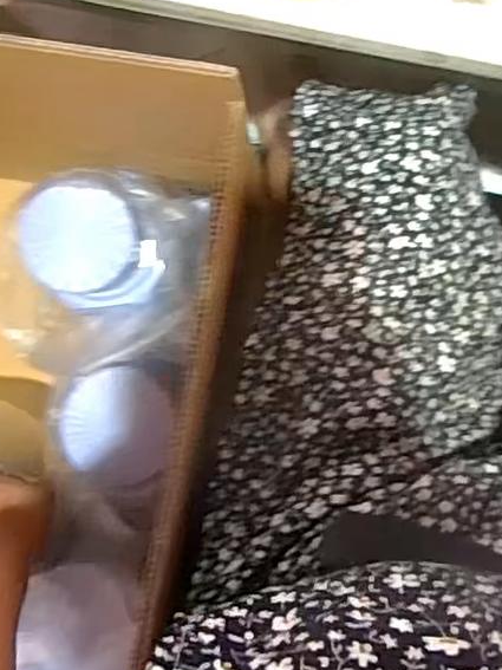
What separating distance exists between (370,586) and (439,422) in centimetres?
18.2

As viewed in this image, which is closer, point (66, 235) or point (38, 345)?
point (66, 235)

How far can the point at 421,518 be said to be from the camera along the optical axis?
39.3 centimetres

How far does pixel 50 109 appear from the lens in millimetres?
1127

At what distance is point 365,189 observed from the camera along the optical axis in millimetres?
441

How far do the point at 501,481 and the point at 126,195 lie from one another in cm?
40.0

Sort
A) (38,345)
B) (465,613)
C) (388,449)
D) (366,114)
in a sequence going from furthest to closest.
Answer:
1. (38,345)
2. (366,114)
3. (388,449)
4. (465,613)

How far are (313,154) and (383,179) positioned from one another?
67mm

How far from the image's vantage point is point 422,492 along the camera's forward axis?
1.306 ft

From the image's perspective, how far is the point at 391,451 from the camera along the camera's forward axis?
0.42 m

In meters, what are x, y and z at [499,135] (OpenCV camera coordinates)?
(0.353, -0.285, 0.968)

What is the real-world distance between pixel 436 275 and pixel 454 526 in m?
0.14

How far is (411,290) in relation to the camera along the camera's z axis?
0.43 metres

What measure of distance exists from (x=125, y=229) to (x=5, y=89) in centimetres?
56.5

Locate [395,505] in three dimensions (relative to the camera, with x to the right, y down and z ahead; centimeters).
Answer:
(7.8, 8.8, 39.9)

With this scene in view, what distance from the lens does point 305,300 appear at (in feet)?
1.47

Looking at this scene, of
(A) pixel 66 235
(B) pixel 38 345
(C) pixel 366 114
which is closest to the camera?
(C) pixel 366 114

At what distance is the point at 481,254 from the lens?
0.46 meters

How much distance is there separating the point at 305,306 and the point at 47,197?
299 mm

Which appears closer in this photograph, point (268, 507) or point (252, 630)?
point (252, 630)

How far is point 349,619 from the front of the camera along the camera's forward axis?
254mm

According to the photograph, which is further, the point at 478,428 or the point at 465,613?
the point at 478,428

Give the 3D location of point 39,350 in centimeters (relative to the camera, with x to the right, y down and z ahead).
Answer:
(-21.1, 1.1, 72.7)
